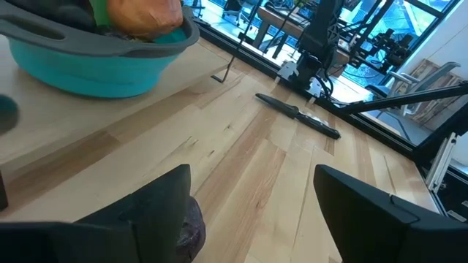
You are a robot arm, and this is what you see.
In this image, is the black knife at (289, 109) less than 30 inches from the tips of the fingers? Write 1 for yes and 0 for no.
1

